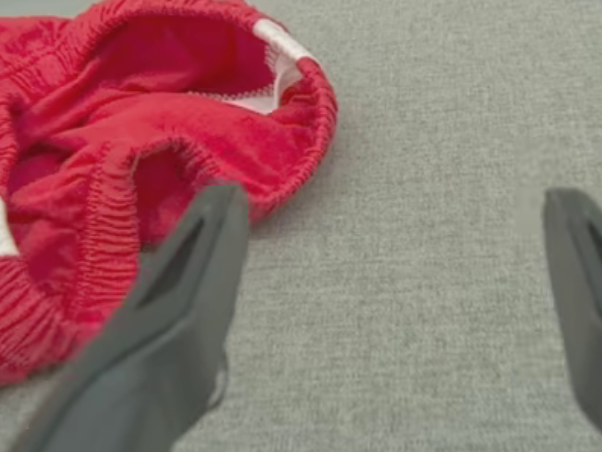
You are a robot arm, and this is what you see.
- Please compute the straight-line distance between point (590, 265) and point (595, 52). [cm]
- 19.7 centimeters
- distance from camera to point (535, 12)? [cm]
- 29.1 centimeters
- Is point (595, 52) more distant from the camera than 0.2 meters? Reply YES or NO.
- YES
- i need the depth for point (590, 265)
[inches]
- 3.5 inches
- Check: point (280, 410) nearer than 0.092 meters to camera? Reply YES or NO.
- NO
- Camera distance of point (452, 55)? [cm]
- 27.6 centimeters
